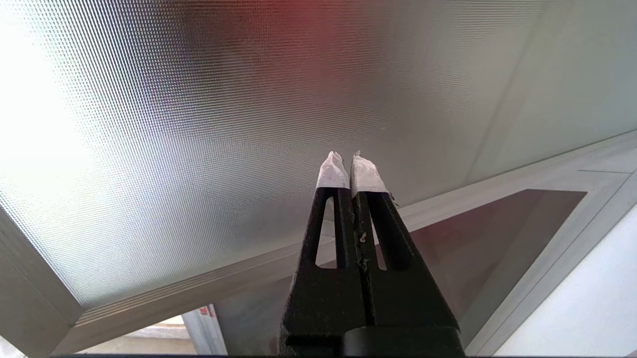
How far does the surface at (611, 226) lie from the point of view of this shot?
0.467 meters
How far does the surface at (627, 300) lie from the point of view of this shot?
0.446 meters
How far does the surface at (635, 318) lie from the point of view of this shot?
0.434 meters
How far does the surface at (628, 218) lie from the point of view of this shot?
0.448 meters
